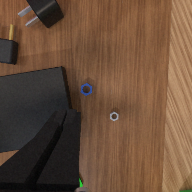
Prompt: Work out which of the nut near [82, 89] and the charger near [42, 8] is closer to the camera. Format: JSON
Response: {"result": "charger"}

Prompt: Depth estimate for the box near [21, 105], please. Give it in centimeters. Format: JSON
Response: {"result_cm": 17.3}

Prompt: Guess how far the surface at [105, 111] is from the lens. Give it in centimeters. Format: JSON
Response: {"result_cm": 19.7}

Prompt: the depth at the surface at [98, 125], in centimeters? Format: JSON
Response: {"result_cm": 19.9}

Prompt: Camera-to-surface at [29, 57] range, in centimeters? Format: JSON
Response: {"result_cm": 19.1}

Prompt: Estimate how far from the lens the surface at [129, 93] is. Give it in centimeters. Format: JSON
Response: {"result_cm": 19.6}

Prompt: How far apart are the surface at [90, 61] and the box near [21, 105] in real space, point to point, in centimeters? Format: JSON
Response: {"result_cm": 9.0}

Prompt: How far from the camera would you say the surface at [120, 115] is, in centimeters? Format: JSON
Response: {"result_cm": 19.8}

